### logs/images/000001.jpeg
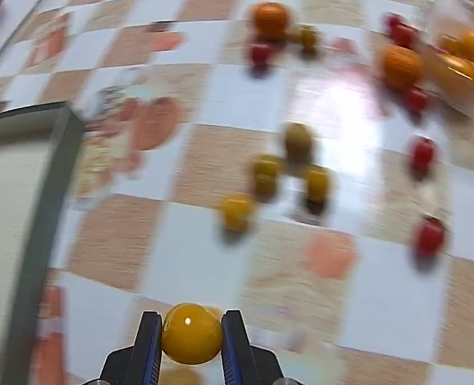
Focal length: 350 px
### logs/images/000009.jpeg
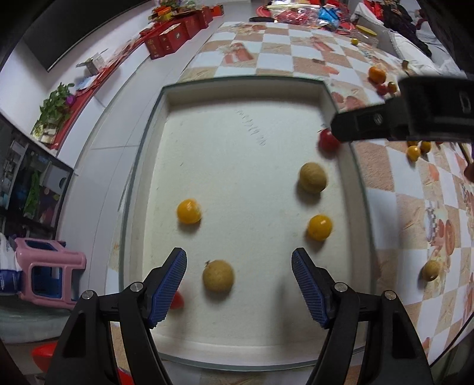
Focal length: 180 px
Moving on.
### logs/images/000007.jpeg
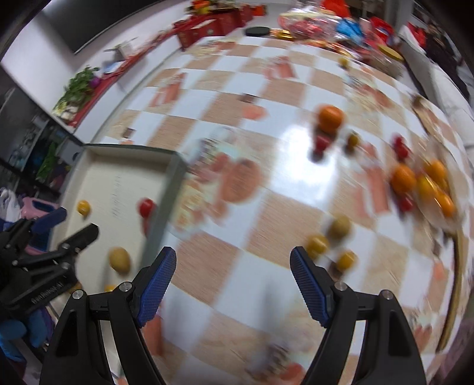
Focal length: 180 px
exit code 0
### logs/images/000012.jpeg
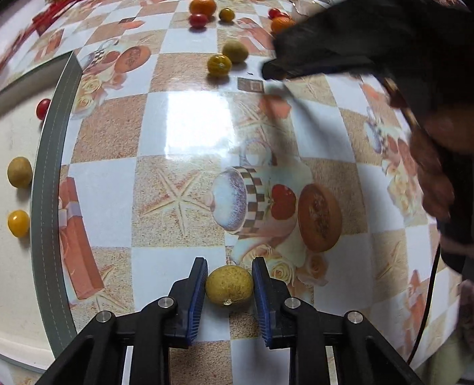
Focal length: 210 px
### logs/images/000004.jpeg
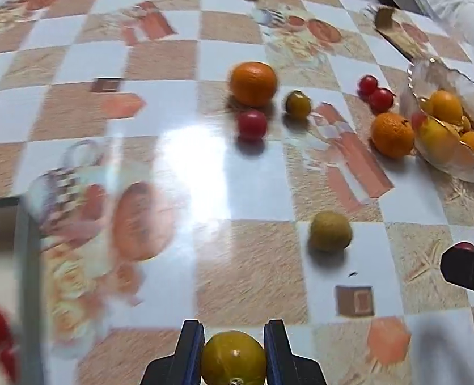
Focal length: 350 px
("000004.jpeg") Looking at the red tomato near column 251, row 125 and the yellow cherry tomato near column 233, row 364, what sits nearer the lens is the yellow cherry tomato.
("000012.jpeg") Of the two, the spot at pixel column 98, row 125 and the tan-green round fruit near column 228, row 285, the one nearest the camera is the tan-green round fruit near column 228, row 285.
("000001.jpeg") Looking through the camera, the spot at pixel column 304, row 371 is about 17.2 cm away.
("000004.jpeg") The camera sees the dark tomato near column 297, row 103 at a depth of 25.7 cm.
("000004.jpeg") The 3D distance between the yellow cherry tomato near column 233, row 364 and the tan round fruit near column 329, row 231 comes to 11.5 cm.
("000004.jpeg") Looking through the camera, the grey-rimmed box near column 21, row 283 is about 14.1 cm away.
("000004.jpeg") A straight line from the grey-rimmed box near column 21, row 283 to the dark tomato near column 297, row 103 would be 21.8 cm long.
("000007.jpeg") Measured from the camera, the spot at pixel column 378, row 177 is 16.5 cm away.
